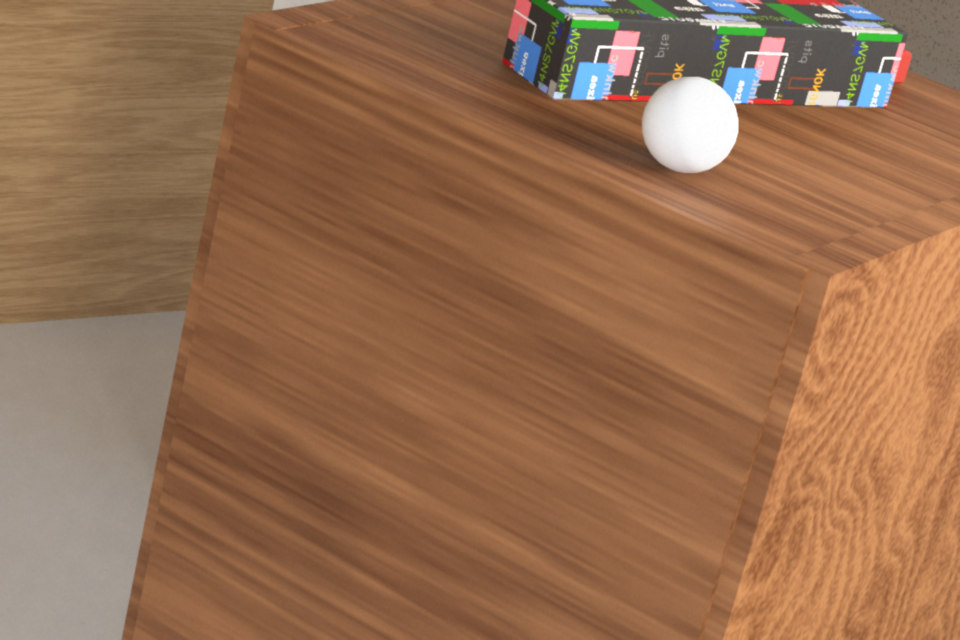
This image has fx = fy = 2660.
### camera to the spot at (636, 363) distance pls
Options: 1.05 metres | 1.90 metres | 3.44 metres | 6.22 metres
1.05 metres

### I'd like to know the distance between the box located at (708, 46) and the spot at (139, 148).
Options: 3.10 metres | 1.75 metres | 0.56 metres | 0.99 metres
3.10 metres

### In three-dimensional space, how far apart are the spot at (362, 324) and the ball located at (689, 124)?
Options: 0.10 metres | 0.17 metres | 0.29 metres
0.17 metres

### Judging by depth only, is the ball located at (689, 124) nearer to the viewer than the spot at (139, 148)?
Options: Yes | No
Yes

### Along the viewing direction, how far away is the box located at (708, 46)?
Options: 0.24 metres | 2.53 metres | 1.15 metres | 0.52 metres
1.15 metres

### depth of the spot at (752, 122)
Options: 0.75 metres | 1.16 metres | 2.74 metres | 1.78 metres
1.16 metres

### How far back from the lens is the spot at (314, 405)?
Options: 1.71 metres | 1.15 metres
1.15 metres

